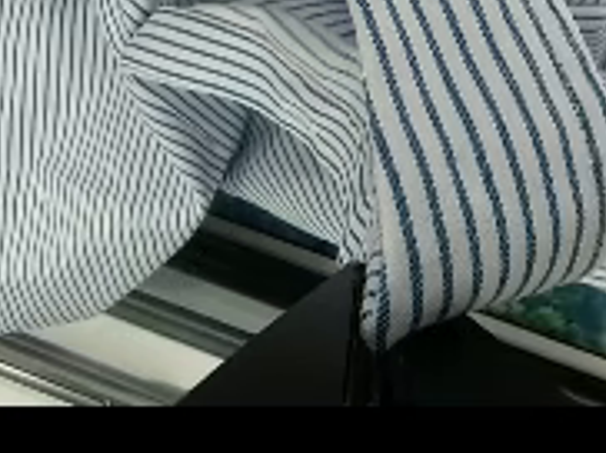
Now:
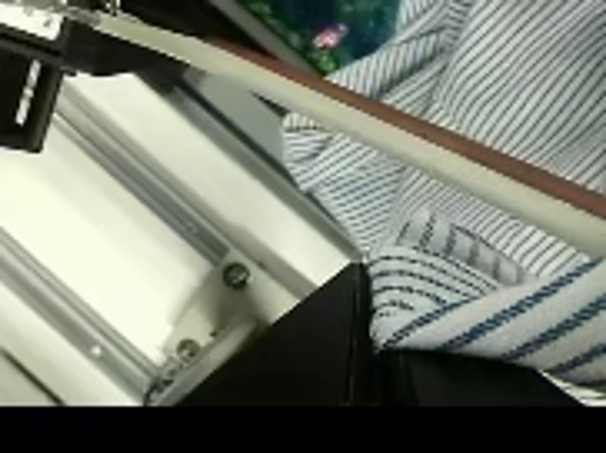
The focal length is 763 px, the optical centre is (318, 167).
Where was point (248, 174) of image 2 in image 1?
[127, 328]
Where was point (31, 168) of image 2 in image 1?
out of view
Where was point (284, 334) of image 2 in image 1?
on the gripper
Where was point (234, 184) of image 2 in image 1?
[119, 341]
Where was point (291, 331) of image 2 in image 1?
on the gripper
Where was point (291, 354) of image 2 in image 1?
on the gripper
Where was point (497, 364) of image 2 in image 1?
on the gripper
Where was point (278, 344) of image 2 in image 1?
on the gripper
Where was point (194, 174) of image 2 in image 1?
[78, 345]
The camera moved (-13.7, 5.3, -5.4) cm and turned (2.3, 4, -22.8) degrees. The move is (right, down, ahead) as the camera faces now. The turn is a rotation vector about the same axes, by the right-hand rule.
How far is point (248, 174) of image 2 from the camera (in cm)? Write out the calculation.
Same point in image 1: (127, 328)
Lens distortion: small
With the camera's turn undone = (127, 328) rotated by (-2.3, -4, 22.8) degrees = (14, 263)
Disparity in x = 14 − 248 = -234 px
Pixels from centre = 14 − 318 = -304 px
Depth = (focal length × move right − pixels from centre × move ahead) / disparity = (763 × (-13.7) − (-304) × (-5.4)) / (-234) = (-10453.1 − 1641.6) / (-234) = -12094.7 / (-234) = 51.7 cm
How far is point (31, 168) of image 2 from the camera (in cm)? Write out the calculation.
Same point in image 1: out of view, so can't triangulate
Estimated depth ≈ 55.3 cm
